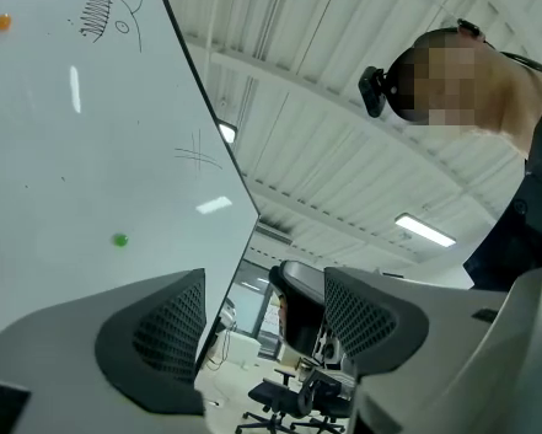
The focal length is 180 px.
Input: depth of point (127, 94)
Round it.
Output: 29 cm
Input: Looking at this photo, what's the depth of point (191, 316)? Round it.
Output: 9 cm
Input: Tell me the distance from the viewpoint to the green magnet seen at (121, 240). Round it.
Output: 37 cm
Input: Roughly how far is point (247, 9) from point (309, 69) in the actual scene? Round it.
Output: 73 cm
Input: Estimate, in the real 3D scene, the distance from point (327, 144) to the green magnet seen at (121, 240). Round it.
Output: 198 cm
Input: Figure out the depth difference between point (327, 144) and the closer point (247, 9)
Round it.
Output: 98 cm
